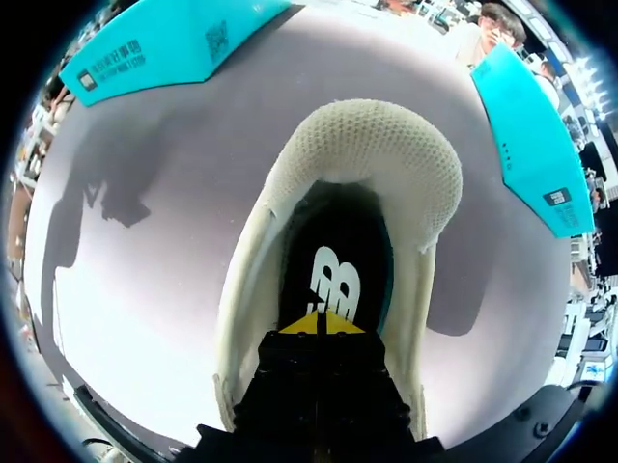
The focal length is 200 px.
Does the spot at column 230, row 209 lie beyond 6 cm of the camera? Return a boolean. True
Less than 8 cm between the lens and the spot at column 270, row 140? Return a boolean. False
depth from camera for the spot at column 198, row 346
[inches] 4.8 in.
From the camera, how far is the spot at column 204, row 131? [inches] 5.7 in.
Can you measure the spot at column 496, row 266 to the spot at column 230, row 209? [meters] 0.291 m.
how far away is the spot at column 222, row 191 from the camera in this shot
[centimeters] 14.1 cm.
